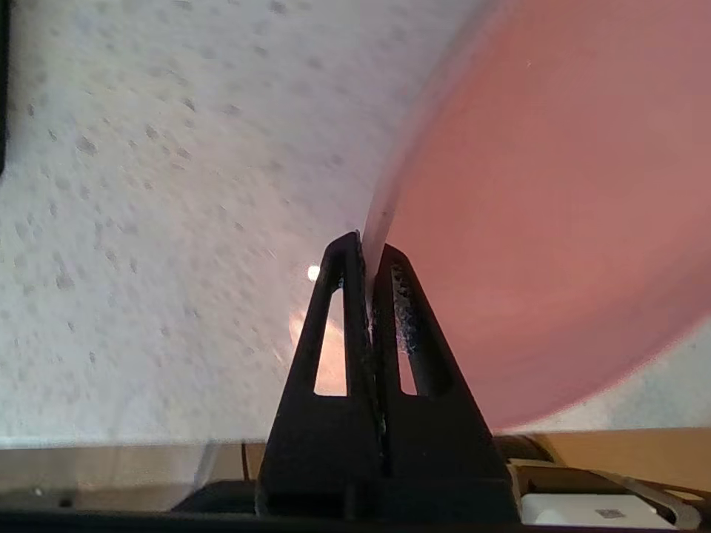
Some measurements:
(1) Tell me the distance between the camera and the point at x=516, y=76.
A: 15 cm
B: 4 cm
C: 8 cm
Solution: A
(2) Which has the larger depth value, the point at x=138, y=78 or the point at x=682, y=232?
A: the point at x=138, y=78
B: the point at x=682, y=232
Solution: B
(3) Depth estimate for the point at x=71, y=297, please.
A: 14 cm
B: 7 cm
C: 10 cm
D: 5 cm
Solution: A
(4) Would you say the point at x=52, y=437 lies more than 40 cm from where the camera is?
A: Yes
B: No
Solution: B
